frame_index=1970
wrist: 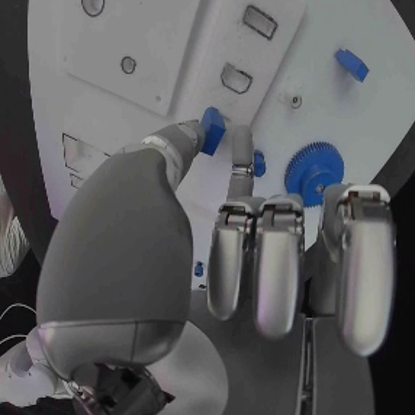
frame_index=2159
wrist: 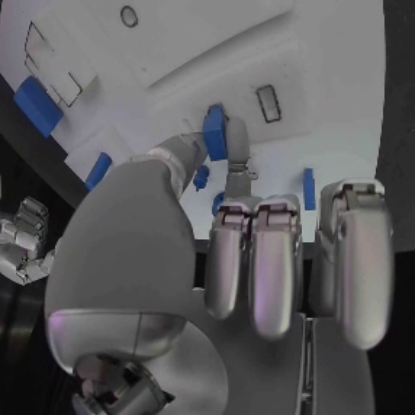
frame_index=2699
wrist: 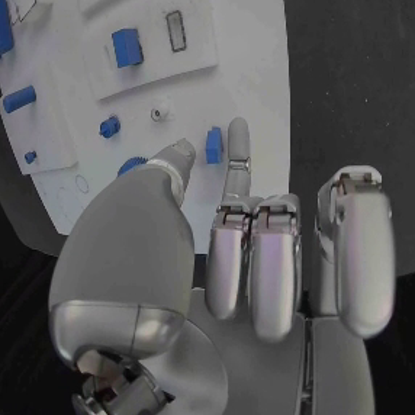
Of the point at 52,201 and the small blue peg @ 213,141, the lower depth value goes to the small blue peg @ 213,141.
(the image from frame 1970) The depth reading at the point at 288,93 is 13.9 cm.
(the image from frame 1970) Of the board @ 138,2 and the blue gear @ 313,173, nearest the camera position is the board.
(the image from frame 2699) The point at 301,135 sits 14.5 cm from the camera.
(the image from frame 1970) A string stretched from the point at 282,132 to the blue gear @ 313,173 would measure 4.1 cm.
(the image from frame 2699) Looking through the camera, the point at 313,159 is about 15.2 cm away.
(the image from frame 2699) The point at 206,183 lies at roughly 18.1 cm from the camera.
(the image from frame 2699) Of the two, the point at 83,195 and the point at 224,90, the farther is the point at 83,195.
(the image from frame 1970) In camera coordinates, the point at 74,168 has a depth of 18.2 cm.
